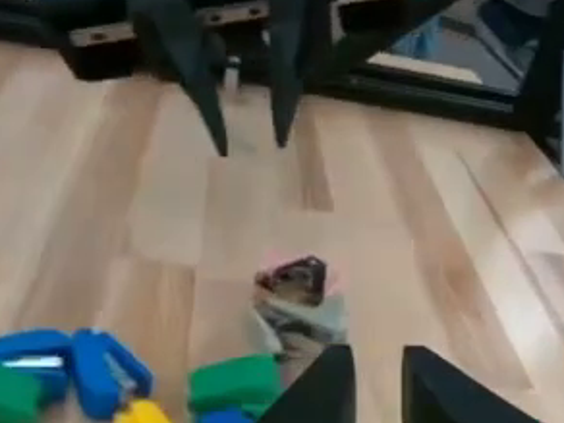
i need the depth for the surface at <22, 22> Approximately 56.8 centimetres.
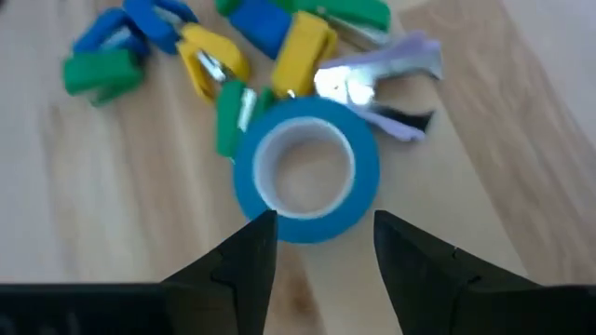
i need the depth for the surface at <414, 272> Approximately 7.7 centimetres.
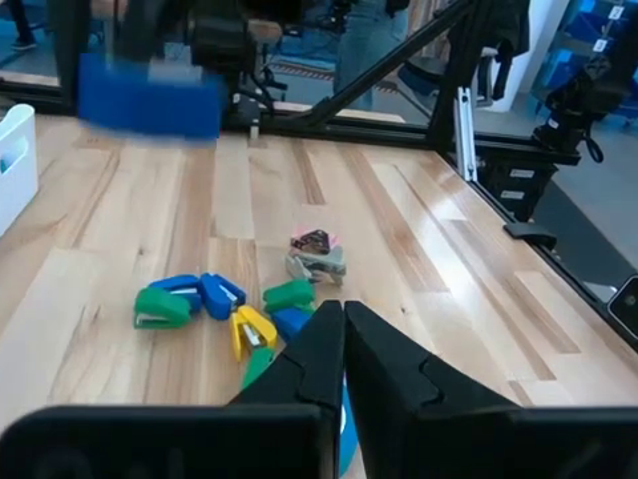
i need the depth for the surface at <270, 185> Approximately 52.0 centimetres.
